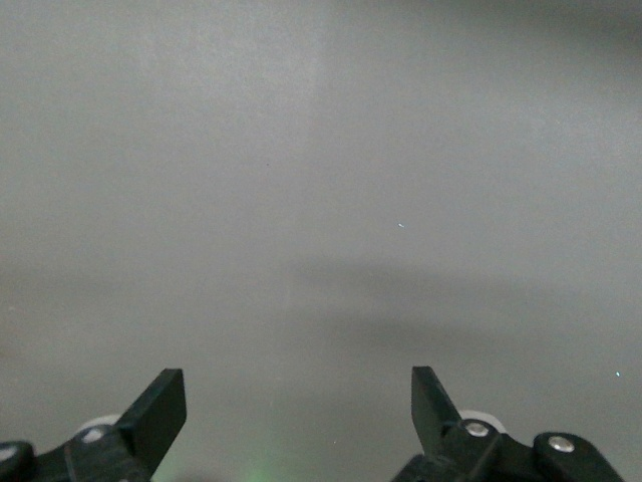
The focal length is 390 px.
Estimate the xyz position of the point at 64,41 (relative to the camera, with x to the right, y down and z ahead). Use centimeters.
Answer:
(-31.3, -24.5, 46.5)

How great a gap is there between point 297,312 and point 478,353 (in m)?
0.275

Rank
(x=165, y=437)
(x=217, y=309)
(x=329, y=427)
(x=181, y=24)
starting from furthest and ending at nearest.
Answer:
(x=329, y=427) > (x=217, y=309) > (x=181, y=24) > (x=165, y=437)

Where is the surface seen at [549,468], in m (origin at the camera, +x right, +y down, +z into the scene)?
(0.053, 0.052, 0.091)

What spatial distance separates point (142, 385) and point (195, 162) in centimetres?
33.7

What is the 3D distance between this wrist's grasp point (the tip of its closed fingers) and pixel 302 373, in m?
0.427

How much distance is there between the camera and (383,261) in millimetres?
536

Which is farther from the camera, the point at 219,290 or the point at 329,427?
the point at 329,427

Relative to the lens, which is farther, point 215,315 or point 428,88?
point 215,315

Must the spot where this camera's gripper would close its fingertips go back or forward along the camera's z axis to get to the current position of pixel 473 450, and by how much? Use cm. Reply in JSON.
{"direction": "back", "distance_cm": 6.8}

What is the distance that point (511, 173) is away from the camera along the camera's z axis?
0.514 meters

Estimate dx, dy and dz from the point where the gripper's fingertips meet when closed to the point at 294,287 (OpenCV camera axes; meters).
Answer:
(-0.031, -0.003, 0.378)

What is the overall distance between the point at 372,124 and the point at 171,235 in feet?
0.996

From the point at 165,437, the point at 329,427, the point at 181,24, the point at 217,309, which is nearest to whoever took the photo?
the point at 165,437

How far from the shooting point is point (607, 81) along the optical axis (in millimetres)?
492

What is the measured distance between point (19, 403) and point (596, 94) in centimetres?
91.1

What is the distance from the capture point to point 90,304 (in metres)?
0.540

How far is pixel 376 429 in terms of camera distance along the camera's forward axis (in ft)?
1.955

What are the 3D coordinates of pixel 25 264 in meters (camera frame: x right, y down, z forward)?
(-0.407, 0.026, 0.525)

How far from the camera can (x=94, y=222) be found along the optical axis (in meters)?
0.515

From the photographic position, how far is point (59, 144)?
19.34 inches

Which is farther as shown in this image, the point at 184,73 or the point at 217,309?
the point at 217,309

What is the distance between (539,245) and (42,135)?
2.206ft

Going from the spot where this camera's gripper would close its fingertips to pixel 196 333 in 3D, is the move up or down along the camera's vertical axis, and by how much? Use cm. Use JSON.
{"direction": "down", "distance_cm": 6.4}

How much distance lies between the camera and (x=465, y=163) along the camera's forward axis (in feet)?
1.672

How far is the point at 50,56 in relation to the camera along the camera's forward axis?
46.8 cm

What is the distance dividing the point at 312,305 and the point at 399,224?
165 millimetres
